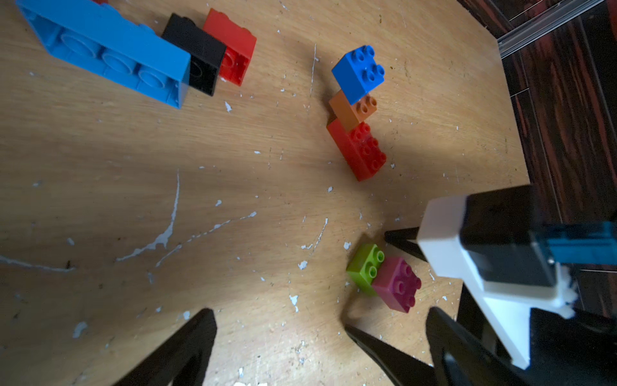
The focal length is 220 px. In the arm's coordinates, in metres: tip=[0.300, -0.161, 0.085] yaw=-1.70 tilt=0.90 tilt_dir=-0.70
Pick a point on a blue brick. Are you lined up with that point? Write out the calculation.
Blue brick: pixel (358, 74)
Spot straight below the gripper: (256, 293)
Offset right in the picture: about 0.050 m
Offset up in the picture: about 0.153 m
Picture right, in the arm's axes = (cos(yaw), sin(yaw)) = (cos(-1.70), sin(-1.70)) = (-0.129, -0.992)
Picture up, in the arm's axes = (-sin(yaw), cos(yaw)) = (0.992, -0.129)
Move = offset right * picture right + offset up * picture up = 0.050 * (-0.129, -0.992) + 0.153 * (0.992, -0.129) = (0.145, -0.069) m
Goal = tip + move = (0.300, -0.161) + (0.145, -0.069) = (0.445, -0.230) m
Length of the move = sqrt(0.145^2 + (-0.069)^2) = 0.161 m
Lined up (within 0.02 m)? 0.161 >= 0.02, so no
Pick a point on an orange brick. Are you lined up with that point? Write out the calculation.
Orange brick: pixel (352, 115)
Spot straight below the gripper: (256, 293)
Offset right in the picture: about 0.063 m
Offset up in the picture: about 0.135 m
Picture right, in the arm's axes = (cos(yaw), sin(yaw)) = (cos(-1.70), sin(-1.70)) = (-0.129, -0.992)
Picture up, in the arm's axes = (-sin(yaw), cos(yaw)) = (0.992, -0.129)
Move = offset right * picture right + offset up * picture up = 0.063 * (-0.129, -0.992) + 0.135 * (0.992, -0.129) = (0.126, -0.080) m
Goal = tip + move = (0.300, -0.161) + (0.126, -0.080) = (0.426, -0.241) m
Length of the move = sqrt(0.126^2 + (-0.080)^2) = 0.149 m
Lined up (within 0.02 m)? 0.149 >= 0.02, so no
